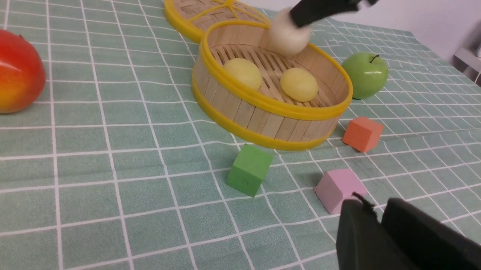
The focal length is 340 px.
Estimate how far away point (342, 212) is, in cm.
11.2
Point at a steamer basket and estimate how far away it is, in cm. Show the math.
Pixel: (283, 124)
Edge pixels: (197, 57), (339, 117)
Size in pixels = sqrt((339 - 197)**2 + (117 - 57)**2) = 154 px
True size ~ 19.6 cm
Depth = focal length * true size / size in pixels = 340 * 19.6 / 154 = 43.3 cm
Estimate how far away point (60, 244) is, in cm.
25.5
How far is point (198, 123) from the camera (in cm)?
40.9
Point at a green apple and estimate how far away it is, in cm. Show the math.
Pixel: (365, 66)
Edge pixels: (359, 51), (374, 94)
Size in pixels = sqrt((374 - 359)**2 + (94 - 51)**2) = 46 px
True size ~ 7.4 cm
Depth = focal length * true size / size in pixels = 340 * 7.4 / 46 = 54.7 cm
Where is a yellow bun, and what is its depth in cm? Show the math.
Pixel: (298, 80)
Edge pixels: (281, 75), (317, 93)
Size in pixels = sqrt((317 - 281)**2 + (93 - 75)**2) = 40 px
True size ~ 5.6 cm
Depth = focal length * true size / size in pixels = 340 * 5.6 / 40 = 47.6 cm
